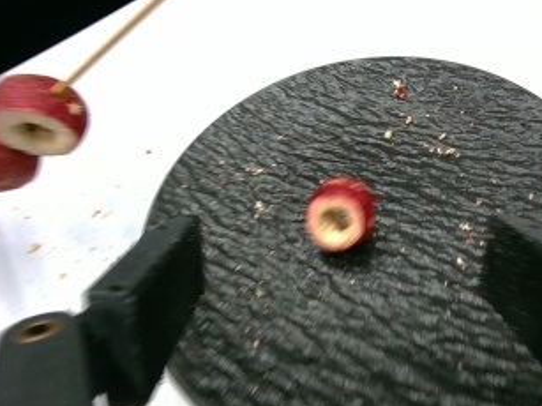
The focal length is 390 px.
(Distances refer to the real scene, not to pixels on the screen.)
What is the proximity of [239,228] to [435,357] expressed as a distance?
0.107m

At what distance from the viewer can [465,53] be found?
0.238 meters

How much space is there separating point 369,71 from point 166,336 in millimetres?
197

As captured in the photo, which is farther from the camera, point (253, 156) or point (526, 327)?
point (253, 156)

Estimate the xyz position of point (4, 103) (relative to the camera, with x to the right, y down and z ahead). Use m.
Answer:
(-0.083, -0.031, 0.128)

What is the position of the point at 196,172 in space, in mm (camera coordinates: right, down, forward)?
(-40, -17, 219)

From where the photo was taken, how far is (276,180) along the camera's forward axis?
209 millimetres

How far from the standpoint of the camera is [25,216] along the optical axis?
274mm

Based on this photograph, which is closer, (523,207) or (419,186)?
(523,207)

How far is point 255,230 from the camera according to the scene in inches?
7.59

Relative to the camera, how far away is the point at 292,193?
0.660 ft

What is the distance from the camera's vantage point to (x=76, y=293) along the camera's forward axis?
8.63 inches

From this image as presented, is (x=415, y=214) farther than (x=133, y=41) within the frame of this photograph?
No

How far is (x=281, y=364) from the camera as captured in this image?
0.478ft

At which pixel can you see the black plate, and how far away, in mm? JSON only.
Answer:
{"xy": [482, 131], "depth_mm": 179}

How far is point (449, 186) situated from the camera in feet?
0.567

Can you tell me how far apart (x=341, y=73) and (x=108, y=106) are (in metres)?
0.201

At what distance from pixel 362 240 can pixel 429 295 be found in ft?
0.126
